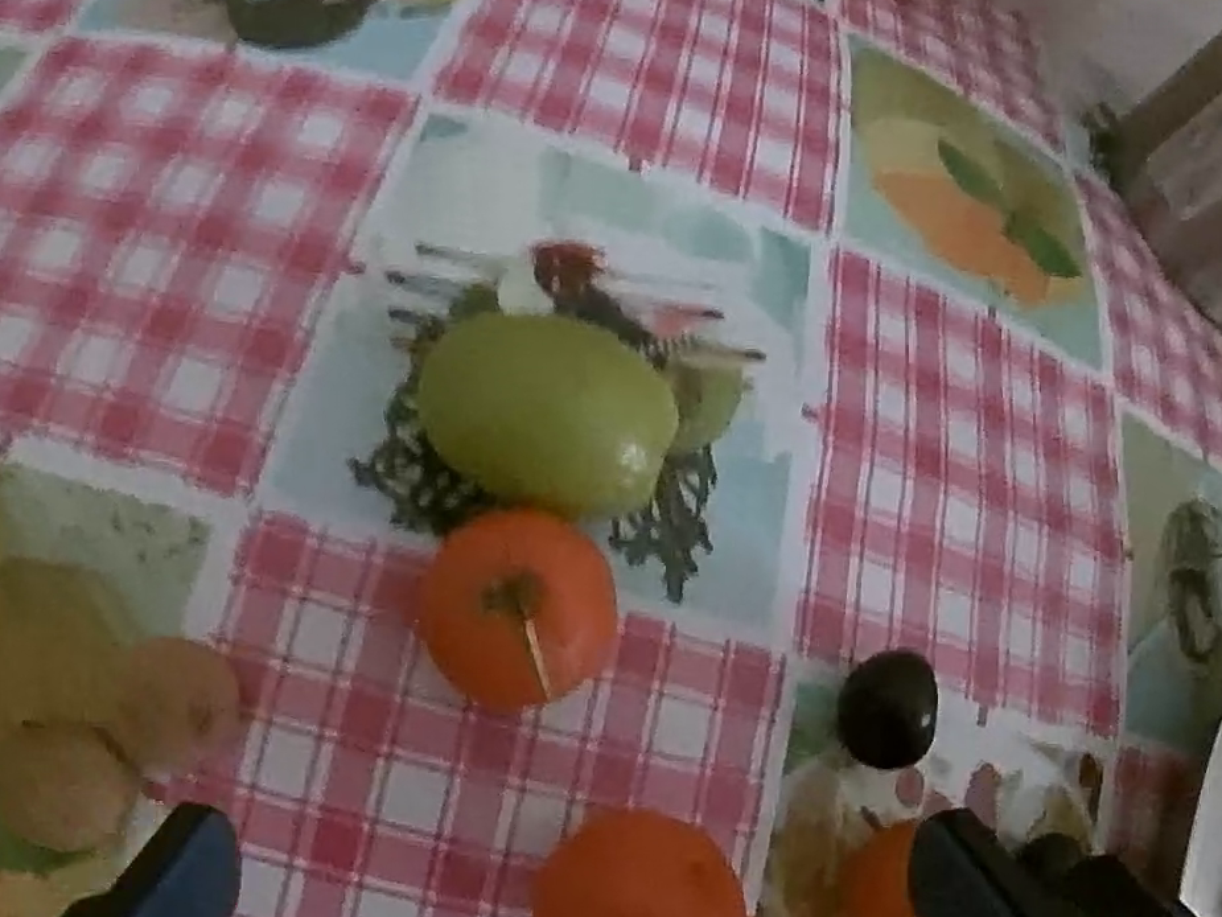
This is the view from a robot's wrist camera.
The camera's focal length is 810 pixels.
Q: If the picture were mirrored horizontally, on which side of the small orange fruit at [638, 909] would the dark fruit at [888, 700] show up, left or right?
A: Left
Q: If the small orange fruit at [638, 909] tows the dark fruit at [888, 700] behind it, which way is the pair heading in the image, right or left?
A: Left
